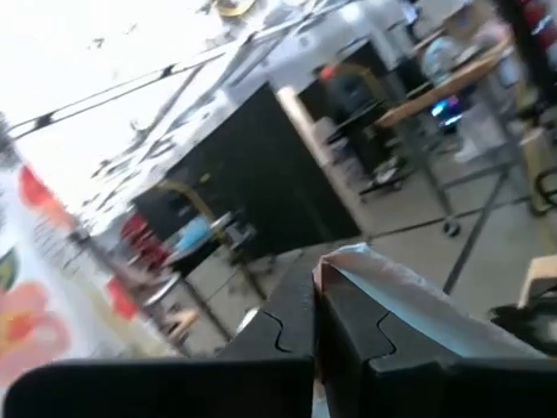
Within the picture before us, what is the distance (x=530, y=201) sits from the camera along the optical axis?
8.265 ft

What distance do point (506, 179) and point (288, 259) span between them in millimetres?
2201

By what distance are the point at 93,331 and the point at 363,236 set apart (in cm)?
293.5

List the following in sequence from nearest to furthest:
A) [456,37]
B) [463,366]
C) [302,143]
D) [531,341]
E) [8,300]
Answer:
1. [463,366]
2. [531,341]
3. [8,300]
4. [456,37]
5. [302,143]

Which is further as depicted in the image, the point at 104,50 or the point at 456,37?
the point at 104,50

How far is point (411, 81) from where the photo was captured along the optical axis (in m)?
2.55

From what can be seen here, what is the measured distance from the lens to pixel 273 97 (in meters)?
3.40

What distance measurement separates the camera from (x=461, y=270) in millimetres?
2326

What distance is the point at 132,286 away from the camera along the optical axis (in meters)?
1.09

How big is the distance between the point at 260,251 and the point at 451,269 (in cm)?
228.4

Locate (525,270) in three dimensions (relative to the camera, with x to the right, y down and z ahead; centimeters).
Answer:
(130.2, 32.6, 199.1)

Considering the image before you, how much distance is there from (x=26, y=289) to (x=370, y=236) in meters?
2.98

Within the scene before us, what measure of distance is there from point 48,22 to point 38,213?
3213mm

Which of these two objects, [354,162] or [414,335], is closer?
[414,335]

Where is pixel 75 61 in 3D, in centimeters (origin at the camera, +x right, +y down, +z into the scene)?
(-182.2, -132.5, 348.1)

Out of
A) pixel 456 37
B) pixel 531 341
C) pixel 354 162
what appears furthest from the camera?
pixel 354 162

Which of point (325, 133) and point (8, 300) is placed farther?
point (325, 133)

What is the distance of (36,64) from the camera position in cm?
332.2

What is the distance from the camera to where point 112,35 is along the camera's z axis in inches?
144.41

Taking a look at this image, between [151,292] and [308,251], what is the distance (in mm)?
2886

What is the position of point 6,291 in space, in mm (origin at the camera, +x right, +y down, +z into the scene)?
(-666, 201, 941)

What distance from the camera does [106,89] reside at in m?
3.58

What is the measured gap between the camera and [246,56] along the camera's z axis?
427.9cm
